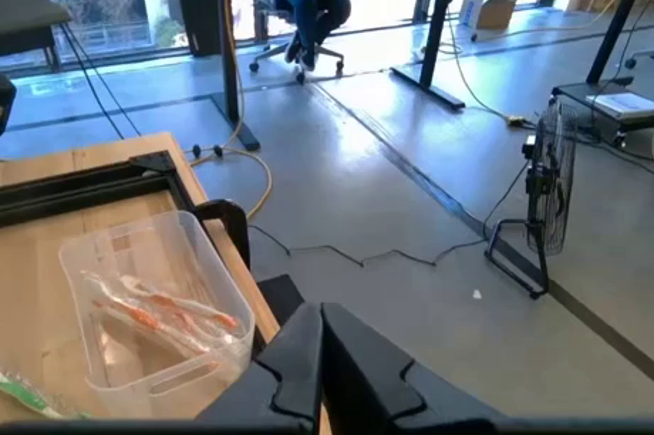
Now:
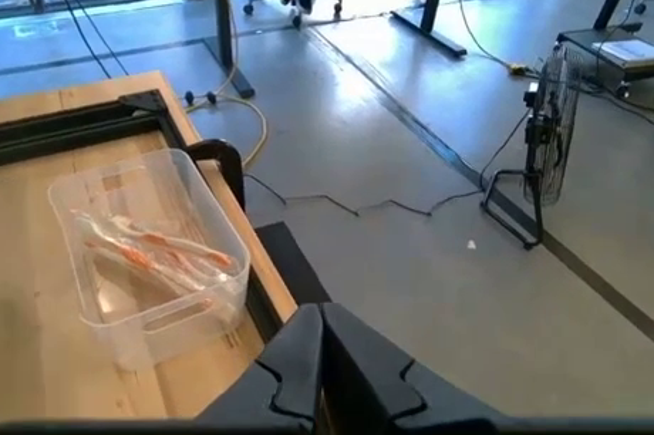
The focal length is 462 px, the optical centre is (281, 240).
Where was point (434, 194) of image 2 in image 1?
[438, 243]
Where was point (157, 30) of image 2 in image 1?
[166, 87]
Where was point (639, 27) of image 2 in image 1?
[630, 81]
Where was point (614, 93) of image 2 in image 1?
[611, 143]
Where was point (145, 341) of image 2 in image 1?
[151, 405]
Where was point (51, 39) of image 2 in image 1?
[65, 96]
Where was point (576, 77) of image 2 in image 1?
[572, 129]
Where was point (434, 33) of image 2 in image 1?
[433, 87]
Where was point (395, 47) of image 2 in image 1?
[396, 101]
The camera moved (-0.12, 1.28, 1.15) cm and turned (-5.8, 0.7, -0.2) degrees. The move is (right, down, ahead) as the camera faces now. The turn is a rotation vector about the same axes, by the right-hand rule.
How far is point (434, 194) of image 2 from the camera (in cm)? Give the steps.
Match in image 1: (438, 243)
Lens distortion: small
With the camera's turn undone = (438, 243) rotated by (5.8, -0.7, 0.2) degrees = (432, 197)
Shift in y = 197 - 194 = 3 px, too small to triangulate
Depth ≈ 193.1 cm
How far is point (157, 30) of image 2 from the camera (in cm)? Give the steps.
Match in image 1: (166, 87)
Lens distortion: small
With the camera's turn undone = (166, 87) rotated by (5.8, -0.7, 0.2) degrees = (156, 32)
Shift in y = 32 - 30 = 2 px, too small to triangulate
Depth ≈ 310.0 cm
